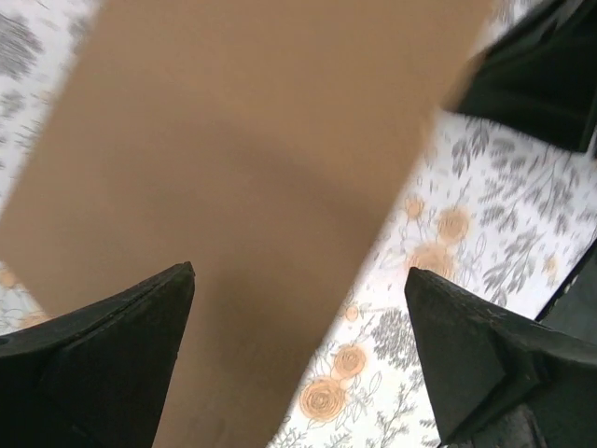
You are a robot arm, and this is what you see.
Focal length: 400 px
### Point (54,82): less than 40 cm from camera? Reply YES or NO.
YES

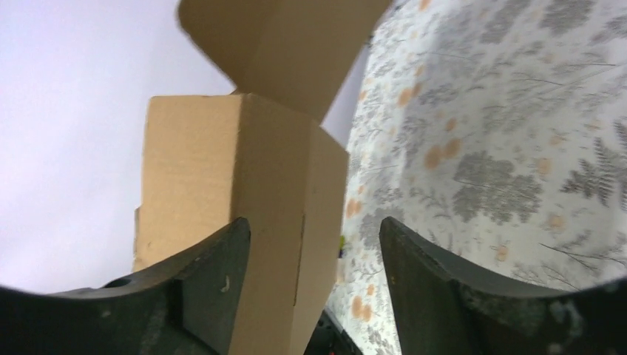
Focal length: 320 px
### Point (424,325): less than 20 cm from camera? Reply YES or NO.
YES

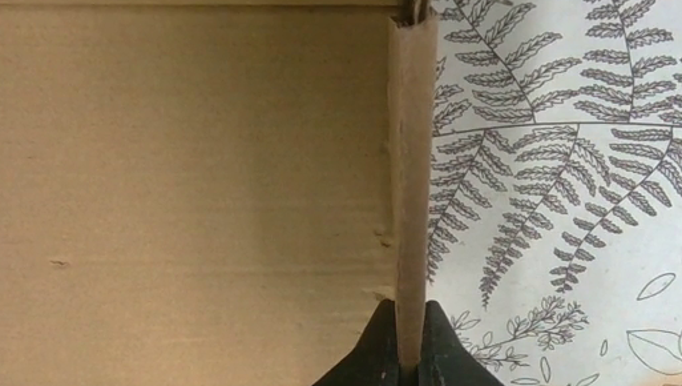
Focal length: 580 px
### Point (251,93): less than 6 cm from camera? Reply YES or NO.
NO

